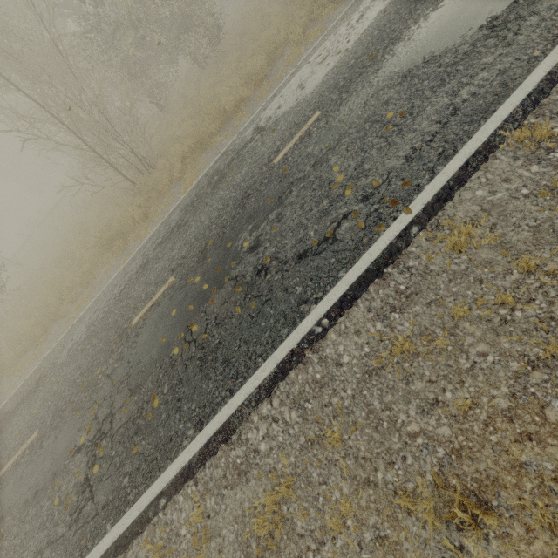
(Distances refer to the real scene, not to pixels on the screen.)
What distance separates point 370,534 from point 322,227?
3.64 meters

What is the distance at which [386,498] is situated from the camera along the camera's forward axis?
252cm

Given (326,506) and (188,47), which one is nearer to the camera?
(326,506)

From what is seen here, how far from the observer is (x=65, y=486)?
199 inches

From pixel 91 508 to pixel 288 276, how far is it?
4.80 m

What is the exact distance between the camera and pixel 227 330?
456 centimetres

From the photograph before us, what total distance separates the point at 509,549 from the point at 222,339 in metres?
3.72

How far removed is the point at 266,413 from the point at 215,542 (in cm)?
147

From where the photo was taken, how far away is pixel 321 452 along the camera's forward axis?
119 inches

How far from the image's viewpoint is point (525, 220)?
2965mm

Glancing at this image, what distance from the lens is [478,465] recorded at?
2.28 m

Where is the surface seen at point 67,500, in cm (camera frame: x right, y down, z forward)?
(-365, 381, 481)

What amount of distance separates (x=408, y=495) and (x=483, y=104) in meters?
4.78

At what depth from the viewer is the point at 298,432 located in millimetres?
3277

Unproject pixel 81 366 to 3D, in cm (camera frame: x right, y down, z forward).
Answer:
(-499, 221, 704)

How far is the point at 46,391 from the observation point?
7.62 m

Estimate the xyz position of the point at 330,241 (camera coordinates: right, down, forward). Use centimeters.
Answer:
(78, -57, 420)

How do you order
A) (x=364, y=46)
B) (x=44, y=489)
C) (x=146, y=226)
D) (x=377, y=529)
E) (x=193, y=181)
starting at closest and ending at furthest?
(x=377, y=529)
(x=44, y=489)
(x=364, y=46)
(x=193, y=181)
(x=146, y=226)

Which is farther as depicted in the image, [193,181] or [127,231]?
[127,231]

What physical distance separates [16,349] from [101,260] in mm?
5294

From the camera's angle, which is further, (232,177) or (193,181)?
(193,181)

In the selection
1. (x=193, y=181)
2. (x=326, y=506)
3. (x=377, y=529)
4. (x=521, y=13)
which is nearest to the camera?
(x=377, y=529)

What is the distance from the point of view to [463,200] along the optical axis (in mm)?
3436
